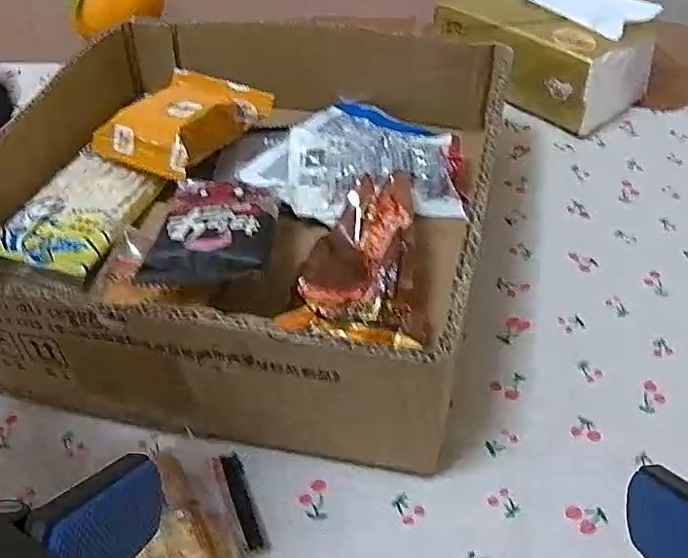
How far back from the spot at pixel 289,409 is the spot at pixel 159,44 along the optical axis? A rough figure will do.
Something like 18 cm.

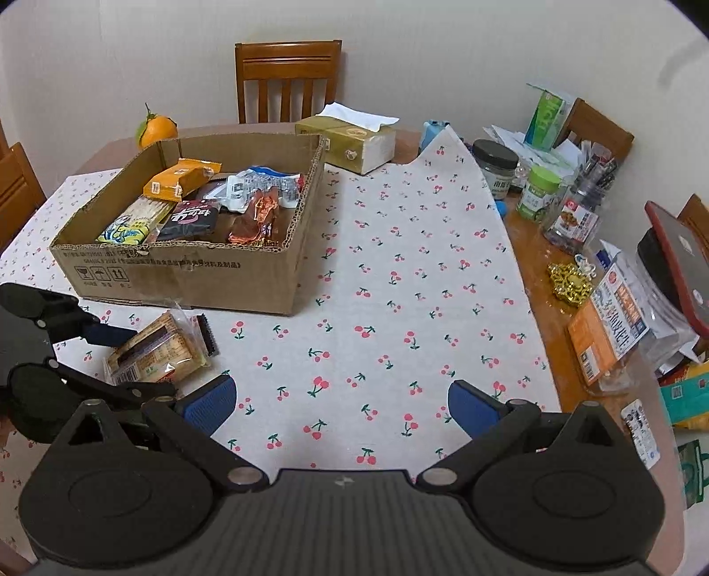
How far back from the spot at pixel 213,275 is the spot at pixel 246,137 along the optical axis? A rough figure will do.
Something like 15 cm.

